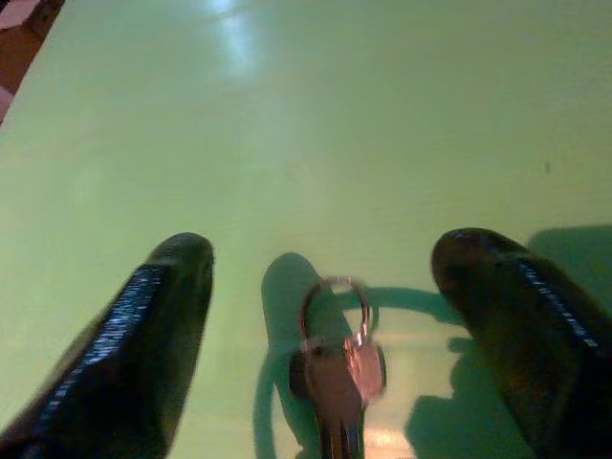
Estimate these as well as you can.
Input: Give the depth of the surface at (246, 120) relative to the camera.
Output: 0.164 m.
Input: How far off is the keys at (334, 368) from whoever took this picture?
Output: 0.103 m.
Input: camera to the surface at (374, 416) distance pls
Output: 0.098 m.
